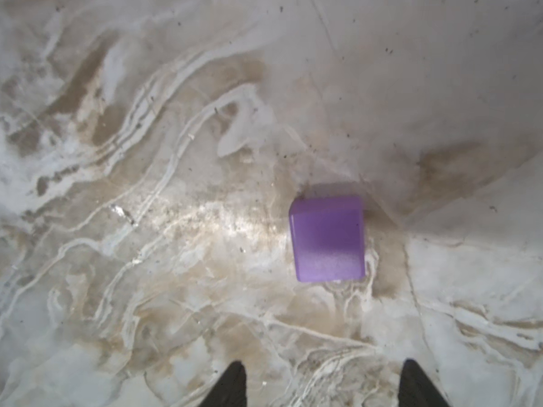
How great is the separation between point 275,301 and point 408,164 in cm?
8.9

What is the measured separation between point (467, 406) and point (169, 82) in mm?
215

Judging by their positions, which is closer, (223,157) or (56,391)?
(223,157)

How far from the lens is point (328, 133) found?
12.2 cm

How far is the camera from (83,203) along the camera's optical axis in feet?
0.504

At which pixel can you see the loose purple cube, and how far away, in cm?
(326, 238), 12.2 cm

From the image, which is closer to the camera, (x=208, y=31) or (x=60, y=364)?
(x=208, y=31)

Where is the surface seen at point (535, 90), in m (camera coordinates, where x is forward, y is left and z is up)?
(0.101, -0.100, 0.040)

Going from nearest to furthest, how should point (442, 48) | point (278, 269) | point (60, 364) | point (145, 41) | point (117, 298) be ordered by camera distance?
point (442, 48) → point (145, 41) → point (278, 269) → point (117, 298) → point (60, 364)

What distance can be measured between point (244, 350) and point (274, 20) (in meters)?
0.148

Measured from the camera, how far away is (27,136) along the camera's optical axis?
0.147 m

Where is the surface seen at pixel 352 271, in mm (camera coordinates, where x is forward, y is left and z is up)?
(125, -35, -27)

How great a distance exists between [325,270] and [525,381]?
0.133m

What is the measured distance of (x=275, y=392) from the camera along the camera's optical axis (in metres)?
0.175

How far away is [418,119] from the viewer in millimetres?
113

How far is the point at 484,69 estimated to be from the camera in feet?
0.337

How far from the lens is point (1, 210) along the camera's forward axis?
0.163 m

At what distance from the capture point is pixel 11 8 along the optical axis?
0.130m
